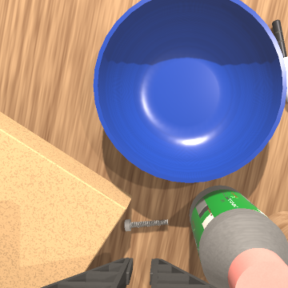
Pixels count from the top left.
the bowl seen at <190, 87> left or right of hand - right
jaw alignment to the box seen at <0, 195> - 10 cm left, 3 cm up
fingers-to-bowl seen at <190, 87> vertical offset, tool frame - 11 cm up
the bolt seen at <142, 224> distance from fingertips - 8 cm
